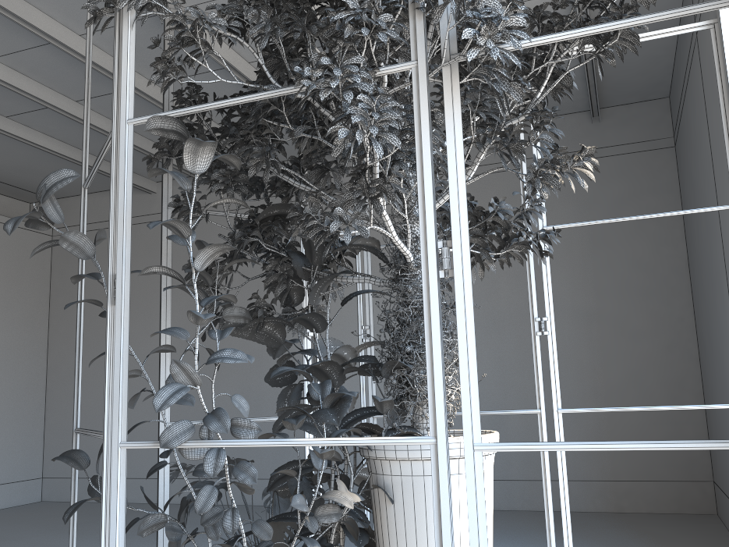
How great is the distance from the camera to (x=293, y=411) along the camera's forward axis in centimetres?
306

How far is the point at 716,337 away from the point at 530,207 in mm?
2826

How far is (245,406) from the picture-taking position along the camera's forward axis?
7.53 ft

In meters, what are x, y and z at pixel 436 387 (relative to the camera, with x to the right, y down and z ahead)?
(0.20, 0.32, 1.92)

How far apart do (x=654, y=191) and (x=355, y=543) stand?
19.3 ft

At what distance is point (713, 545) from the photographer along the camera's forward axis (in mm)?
5403

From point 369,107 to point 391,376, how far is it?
44.6 inches

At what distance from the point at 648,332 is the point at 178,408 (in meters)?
5.82

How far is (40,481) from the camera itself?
9.63m

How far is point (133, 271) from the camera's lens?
8.38ft

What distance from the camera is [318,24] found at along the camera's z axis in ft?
9.07

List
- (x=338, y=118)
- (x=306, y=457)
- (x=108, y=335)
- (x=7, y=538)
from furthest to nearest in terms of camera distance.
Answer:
1. (x=7, y=538)
2. (x=306, y=457)
3. (x=108, y=335)
4. (x=338, y=118)

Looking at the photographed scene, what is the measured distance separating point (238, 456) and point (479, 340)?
3.35 metres

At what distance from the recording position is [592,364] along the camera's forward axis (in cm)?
731

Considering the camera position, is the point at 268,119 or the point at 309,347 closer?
the point at 268,119

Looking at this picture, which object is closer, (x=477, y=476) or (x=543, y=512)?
(x=477, y=476)

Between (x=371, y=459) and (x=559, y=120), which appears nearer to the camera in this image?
(x=371, y=459)

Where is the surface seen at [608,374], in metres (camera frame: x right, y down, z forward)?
(2.57, 1.06, 7.24)

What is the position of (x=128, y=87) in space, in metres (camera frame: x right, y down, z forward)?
(-0.85, -0.66, 2.49)

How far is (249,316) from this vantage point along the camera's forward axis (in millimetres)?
2780

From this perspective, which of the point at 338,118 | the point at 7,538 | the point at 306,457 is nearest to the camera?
the point at 338,118

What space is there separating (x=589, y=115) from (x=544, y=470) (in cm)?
489

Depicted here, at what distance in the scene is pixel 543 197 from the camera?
2.51m
